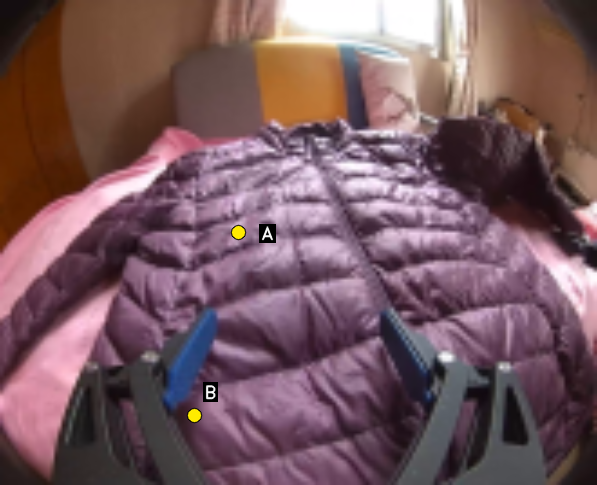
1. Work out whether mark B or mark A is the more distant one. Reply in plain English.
Mark A is further away.
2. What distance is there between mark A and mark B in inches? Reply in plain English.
About 6 inches apart.
